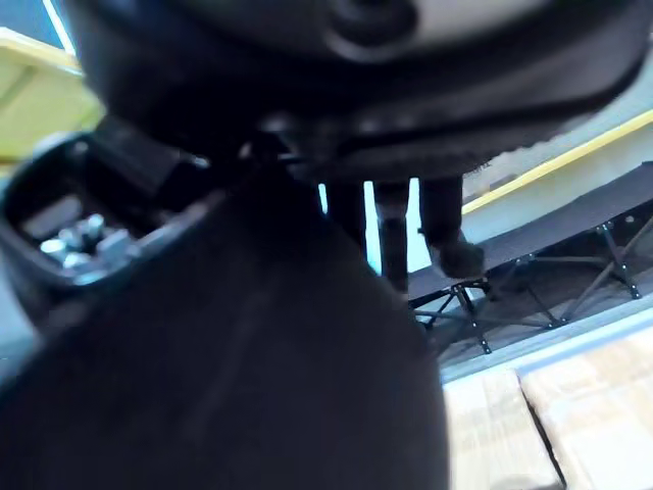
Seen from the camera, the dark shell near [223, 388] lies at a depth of 4.2cm.
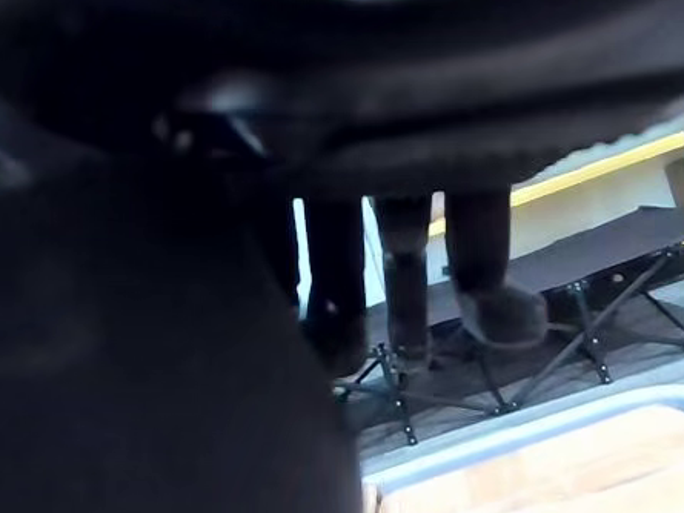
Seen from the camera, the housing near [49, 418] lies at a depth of 4.6cm.
